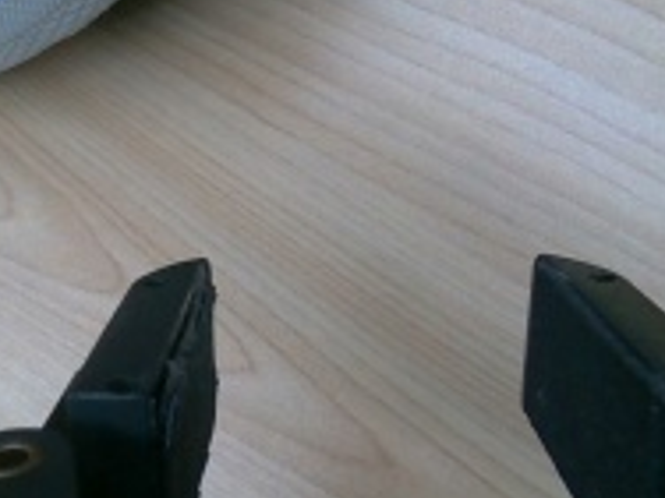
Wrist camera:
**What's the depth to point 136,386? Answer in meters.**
Point 136,386 sits about 0.07m away.

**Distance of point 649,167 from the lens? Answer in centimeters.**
About 19cm.

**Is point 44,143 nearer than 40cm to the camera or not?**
yes

